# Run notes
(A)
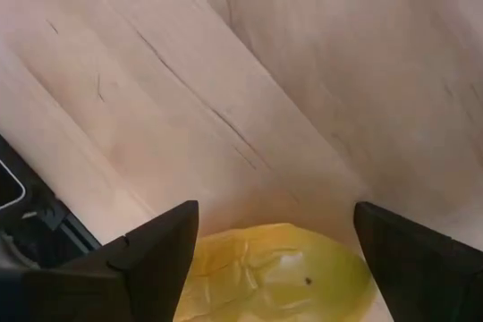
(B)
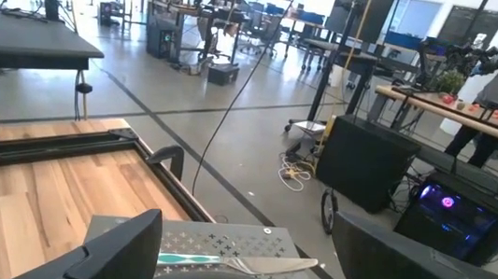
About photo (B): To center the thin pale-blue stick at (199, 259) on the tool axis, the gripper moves 3.6 cm to the left and 13.5 cm down.
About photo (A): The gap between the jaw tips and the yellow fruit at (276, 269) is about 2.1 cm.
